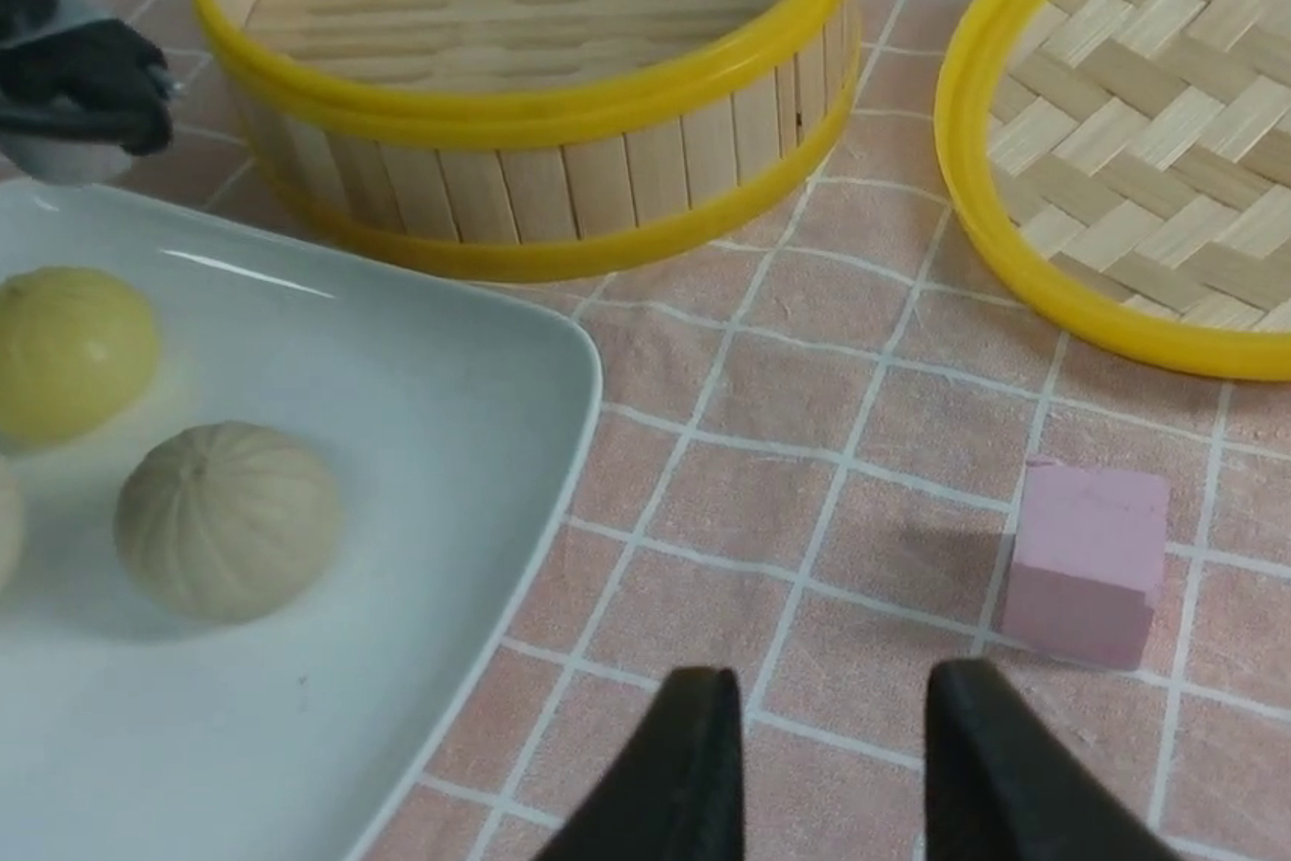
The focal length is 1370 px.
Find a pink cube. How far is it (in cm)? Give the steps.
Location: (1089, 541)
Edge pixels: (1072, 661), (1103, 470)
Size in the image = √((1103 - 1072)² + (661 - 470)²) = 193 px
Real size ≈ 4.8 cm
Depth = focal length × real size / size in the image = 1370 × 4.8 / 193 = 34.1 cm
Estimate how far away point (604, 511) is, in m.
0.378
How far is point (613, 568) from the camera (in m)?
0.365
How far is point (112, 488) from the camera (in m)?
0.388
